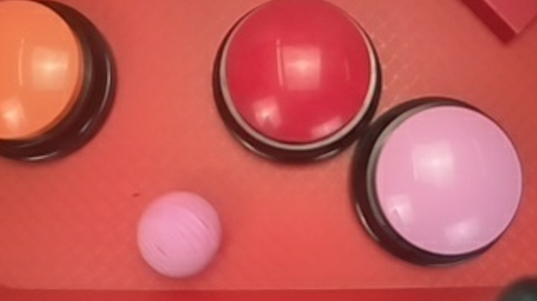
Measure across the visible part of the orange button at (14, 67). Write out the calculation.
Actual span ≈ 6.9 cm
Edge pixels: (14, 0), (14, 139)
Span in the image = 139 − 0 = 139 px
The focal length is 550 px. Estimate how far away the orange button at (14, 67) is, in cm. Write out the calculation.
Depth = focal length × actual span ÷ span in the image = 550 × 6.9 ÷ 139 = 27.3 cm
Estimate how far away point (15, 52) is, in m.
0.262
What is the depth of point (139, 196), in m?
0.291
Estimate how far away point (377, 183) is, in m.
0.262
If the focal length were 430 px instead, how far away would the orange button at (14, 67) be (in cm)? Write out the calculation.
Depth = focal length × actual span ÷ span in the image = 430 × 6.9 ÷ 139 = 21.3 cm
